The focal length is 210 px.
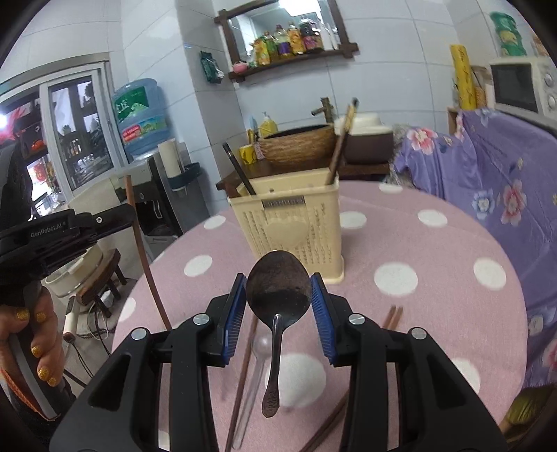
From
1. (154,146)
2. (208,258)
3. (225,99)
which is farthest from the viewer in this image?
(225,99)

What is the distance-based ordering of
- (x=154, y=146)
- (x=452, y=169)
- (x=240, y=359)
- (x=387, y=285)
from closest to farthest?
(x=240, y=359)
(x=387, y=285)
(x=452, y=169)
(x=154, y=146)

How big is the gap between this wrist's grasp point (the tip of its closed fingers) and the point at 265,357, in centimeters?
15.8

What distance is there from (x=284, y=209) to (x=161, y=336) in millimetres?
209

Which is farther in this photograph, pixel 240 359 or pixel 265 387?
pixel 240 359

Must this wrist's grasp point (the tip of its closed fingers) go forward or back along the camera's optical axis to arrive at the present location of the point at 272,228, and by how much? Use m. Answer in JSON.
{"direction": "forward", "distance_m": 0.148}

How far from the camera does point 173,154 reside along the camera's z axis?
0.82 m

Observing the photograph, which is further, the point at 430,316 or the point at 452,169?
the point at 452,169

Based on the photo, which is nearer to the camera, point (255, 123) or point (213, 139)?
point (213, 139)

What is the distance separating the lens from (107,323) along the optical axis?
17.58 inches

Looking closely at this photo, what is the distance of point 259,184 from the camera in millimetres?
321

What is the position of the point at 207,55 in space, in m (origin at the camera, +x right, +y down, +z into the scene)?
(-0.384, -0.914, 0.838)

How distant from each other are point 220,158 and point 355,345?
1103mm

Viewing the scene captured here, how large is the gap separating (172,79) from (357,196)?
1041 mm

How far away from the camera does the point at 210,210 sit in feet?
3.92

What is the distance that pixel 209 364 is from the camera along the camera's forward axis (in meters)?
0.06

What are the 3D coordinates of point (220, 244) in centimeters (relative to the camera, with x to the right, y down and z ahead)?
(-13.5, 4.7, 48.4)

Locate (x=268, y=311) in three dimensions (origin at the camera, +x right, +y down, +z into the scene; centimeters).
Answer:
(-0.5, 4.5, 10.5)

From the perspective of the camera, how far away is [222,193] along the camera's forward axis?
110.0cm

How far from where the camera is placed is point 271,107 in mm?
1149

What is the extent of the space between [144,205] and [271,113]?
0.90 m

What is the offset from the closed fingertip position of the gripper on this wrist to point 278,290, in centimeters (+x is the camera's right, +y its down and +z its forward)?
(-0.1, -0.3, -2.3)

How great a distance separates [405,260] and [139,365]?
1.169 ft

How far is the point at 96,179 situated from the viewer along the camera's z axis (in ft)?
2.64

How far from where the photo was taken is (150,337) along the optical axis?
0.06 m

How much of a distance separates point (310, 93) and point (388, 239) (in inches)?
40.59

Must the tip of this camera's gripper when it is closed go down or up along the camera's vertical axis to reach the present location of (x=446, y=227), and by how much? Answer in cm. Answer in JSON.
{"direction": "up", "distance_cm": 3.1}
